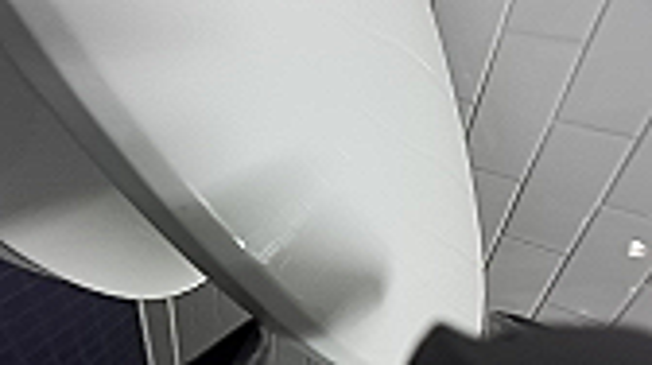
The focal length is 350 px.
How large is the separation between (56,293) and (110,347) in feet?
0.811

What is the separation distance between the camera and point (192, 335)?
0.930 meters

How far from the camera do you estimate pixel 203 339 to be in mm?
904

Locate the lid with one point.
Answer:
(320, 145)

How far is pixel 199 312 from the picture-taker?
873 millimetres

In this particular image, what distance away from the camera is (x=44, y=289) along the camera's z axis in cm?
68.2

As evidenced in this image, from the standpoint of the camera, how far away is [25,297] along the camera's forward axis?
652mm

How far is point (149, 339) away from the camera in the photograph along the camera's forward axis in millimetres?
1009

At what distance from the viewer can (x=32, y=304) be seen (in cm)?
66.9

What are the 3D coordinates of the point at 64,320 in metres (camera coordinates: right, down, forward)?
(-0.548, 0.273, 0.735)

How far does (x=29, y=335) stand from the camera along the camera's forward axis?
678 millimetres

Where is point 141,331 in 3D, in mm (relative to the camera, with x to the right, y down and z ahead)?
(-497, 387, 958)
